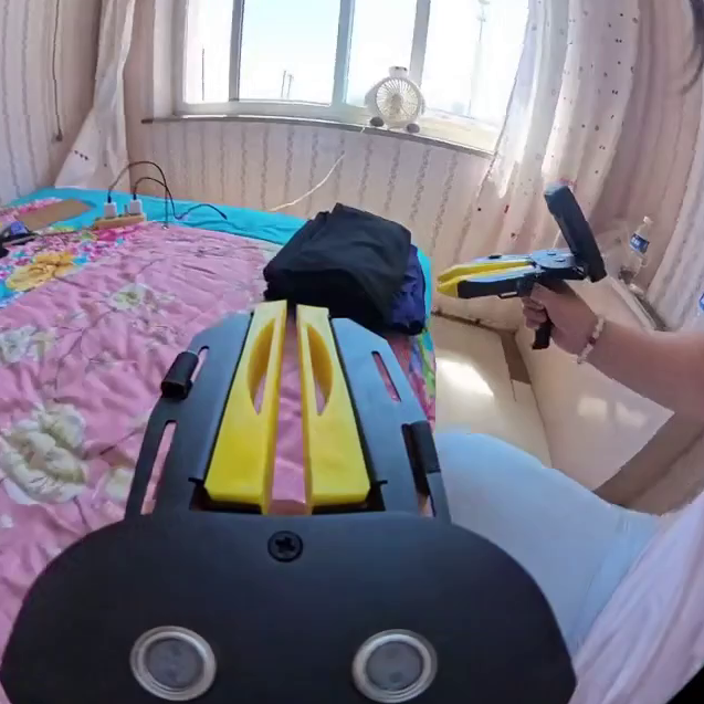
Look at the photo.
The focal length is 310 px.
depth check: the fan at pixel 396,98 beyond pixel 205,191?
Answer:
nope
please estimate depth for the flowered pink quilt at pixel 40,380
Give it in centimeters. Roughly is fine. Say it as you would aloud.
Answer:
thirty-eight centimetres
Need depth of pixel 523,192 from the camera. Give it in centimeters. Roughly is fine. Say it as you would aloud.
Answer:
one hundred thirty-one centimetres
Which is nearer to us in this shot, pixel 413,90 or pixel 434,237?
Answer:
pixel 413,90
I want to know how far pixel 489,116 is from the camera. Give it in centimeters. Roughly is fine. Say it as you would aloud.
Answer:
one hundred thirty centimetres
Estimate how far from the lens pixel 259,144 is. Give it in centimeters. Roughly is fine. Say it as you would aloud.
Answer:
one hundred forty-seven centimetres
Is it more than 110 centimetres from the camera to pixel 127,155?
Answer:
yep
